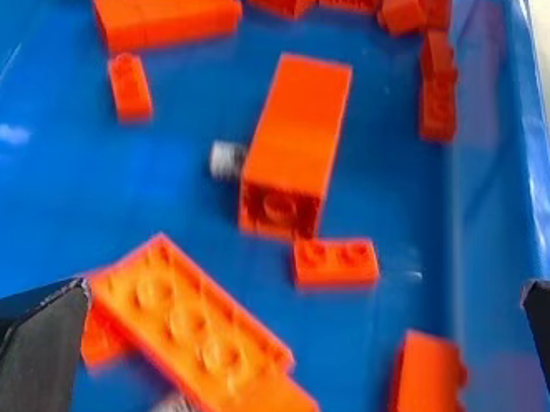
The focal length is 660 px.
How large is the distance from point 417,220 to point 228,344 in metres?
0.103

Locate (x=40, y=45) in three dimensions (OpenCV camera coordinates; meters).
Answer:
(-0.107, -0.073, 0.305)

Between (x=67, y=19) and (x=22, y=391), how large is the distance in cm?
28.0

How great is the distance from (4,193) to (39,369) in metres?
0.187

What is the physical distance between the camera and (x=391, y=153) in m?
0.281

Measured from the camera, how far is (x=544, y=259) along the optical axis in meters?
0.183

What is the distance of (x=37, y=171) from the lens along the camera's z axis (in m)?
0.256

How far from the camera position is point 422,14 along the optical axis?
1.076 feet

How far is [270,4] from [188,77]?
6.6 centimetres

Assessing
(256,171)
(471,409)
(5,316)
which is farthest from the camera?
(256,171)

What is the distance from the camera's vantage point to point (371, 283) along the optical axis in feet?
0.767

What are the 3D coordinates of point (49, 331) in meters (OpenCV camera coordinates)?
(-0.029, 0.016, 0.082)

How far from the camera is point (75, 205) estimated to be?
0.247 m

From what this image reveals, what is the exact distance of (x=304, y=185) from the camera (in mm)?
228

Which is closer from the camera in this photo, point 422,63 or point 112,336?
point 112,336

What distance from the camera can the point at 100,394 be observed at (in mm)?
200

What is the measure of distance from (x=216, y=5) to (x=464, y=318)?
0.182 meters

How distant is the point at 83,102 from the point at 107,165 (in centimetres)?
3.9

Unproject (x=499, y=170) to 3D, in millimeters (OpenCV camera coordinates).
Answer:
(75, -12, 227)

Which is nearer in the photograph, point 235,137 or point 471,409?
point 471,409

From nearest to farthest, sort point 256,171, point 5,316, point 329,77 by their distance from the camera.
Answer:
point 5,316
point 256,171
point 329,77

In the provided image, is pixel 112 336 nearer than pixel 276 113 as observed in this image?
Yes

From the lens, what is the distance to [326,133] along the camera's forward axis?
0.245 m
